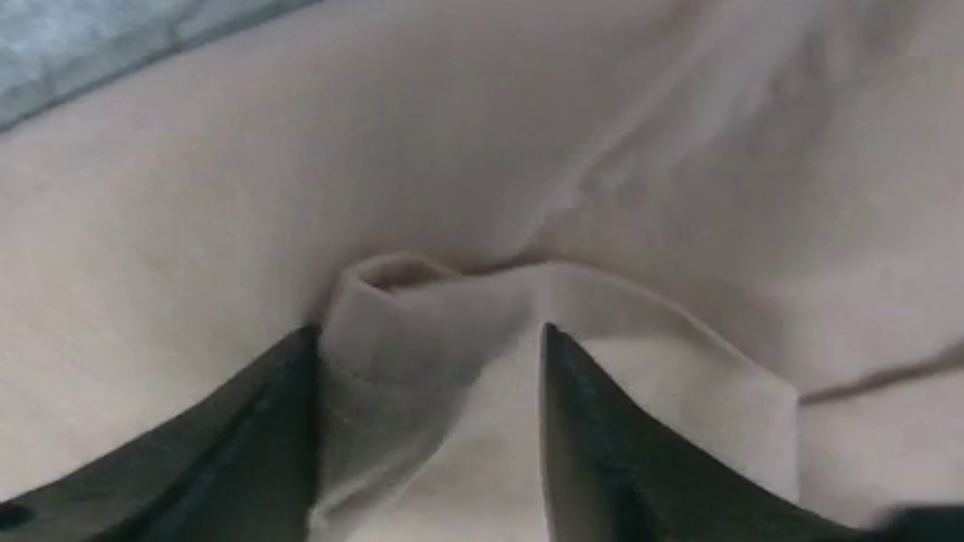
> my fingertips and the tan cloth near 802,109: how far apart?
About 2.8 in straight-line.
